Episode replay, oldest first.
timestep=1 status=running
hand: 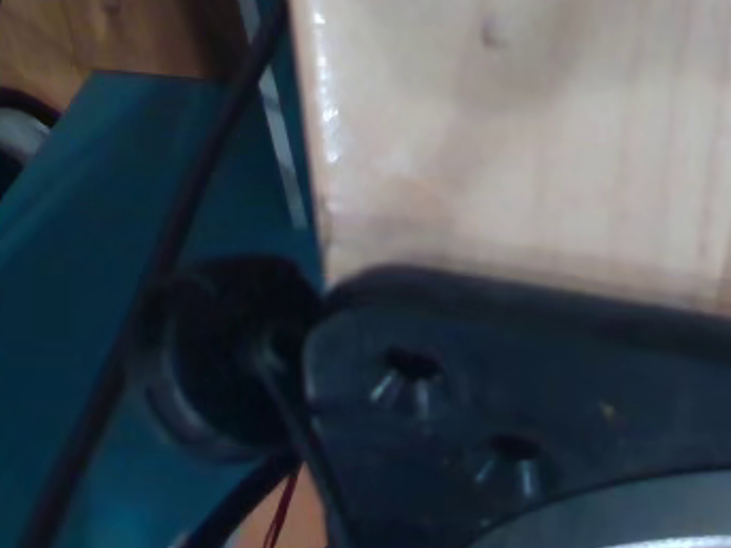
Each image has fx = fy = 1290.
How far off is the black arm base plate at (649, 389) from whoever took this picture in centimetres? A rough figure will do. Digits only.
13

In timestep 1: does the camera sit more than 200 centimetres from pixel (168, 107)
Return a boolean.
false

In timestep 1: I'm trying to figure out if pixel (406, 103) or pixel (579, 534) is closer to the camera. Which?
pixel (406, 103)

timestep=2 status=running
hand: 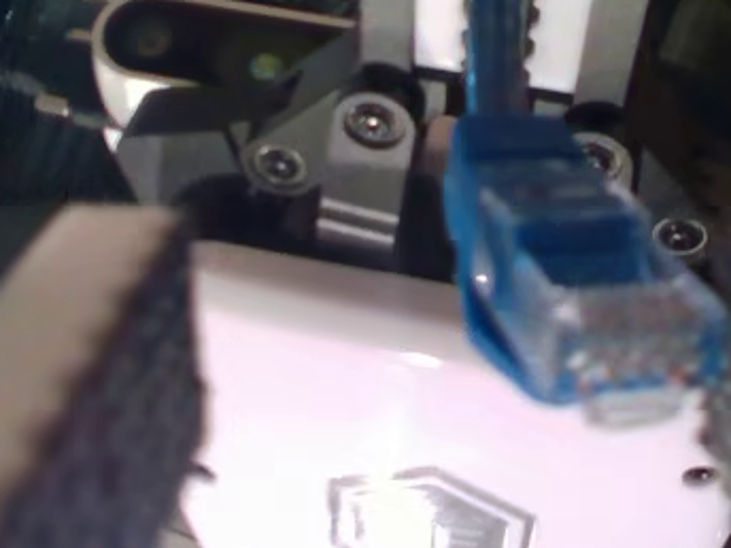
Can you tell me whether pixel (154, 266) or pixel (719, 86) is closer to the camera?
pixel (154, 266)

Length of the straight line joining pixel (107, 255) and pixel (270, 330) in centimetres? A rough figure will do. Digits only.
5

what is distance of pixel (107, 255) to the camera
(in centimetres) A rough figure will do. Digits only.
11

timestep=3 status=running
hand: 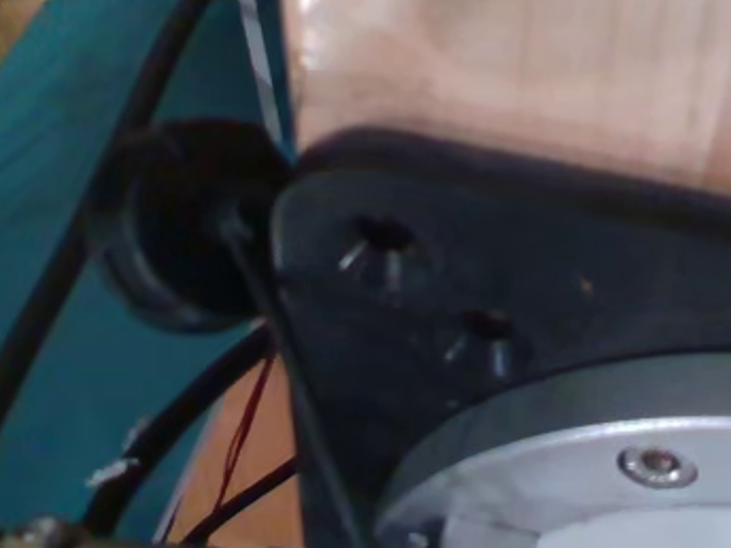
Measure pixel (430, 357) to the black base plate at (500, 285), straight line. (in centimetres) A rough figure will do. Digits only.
2

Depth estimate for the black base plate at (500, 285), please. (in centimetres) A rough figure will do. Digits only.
14

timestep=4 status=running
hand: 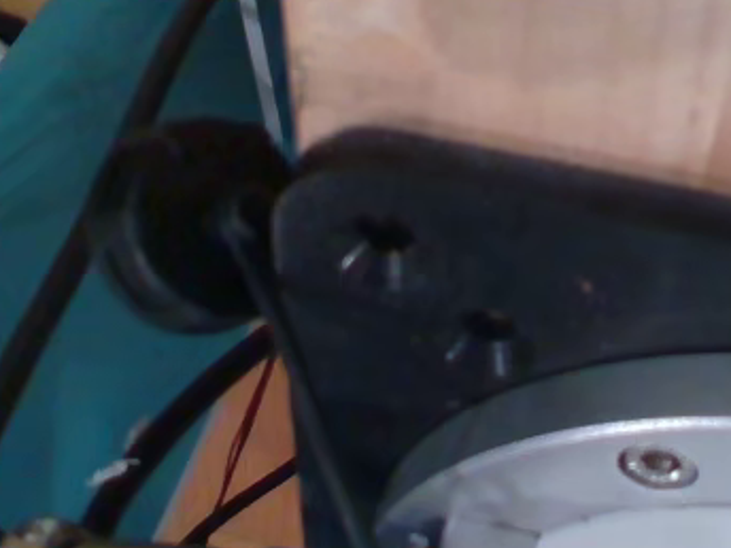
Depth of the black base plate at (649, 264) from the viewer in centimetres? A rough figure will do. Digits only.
13

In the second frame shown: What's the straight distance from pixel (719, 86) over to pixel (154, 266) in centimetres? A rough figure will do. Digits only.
267

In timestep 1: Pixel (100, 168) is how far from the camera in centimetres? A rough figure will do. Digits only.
112

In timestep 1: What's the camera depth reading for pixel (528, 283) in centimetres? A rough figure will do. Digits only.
13

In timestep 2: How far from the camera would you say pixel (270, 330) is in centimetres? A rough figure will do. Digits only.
15

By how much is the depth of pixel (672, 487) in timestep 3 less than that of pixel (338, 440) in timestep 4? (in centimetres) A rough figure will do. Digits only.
3

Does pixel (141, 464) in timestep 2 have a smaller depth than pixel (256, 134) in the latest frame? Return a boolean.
true

